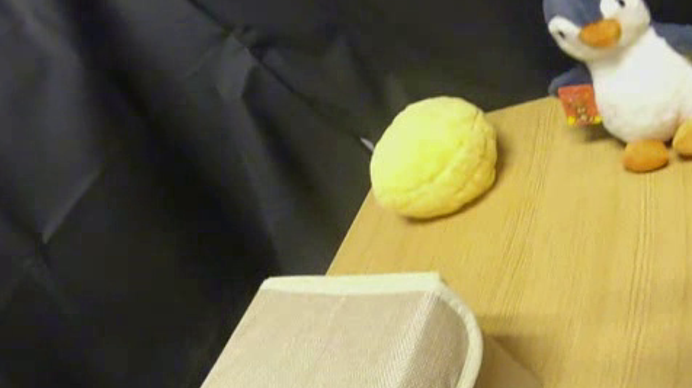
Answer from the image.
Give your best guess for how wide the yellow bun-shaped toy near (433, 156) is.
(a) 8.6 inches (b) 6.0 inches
(b) 6.0 inches
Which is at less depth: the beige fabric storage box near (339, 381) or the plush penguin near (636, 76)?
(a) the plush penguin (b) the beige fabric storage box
(b) the beige fabric storage box
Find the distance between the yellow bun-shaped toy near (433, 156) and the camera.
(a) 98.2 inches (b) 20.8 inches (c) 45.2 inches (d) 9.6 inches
(b) 20.8 inches
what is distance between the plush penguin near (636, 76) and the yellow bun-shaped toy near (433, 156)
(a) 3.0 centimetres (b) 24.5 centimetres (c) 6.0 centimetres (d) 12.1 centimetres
(b) 24.5 centimetres
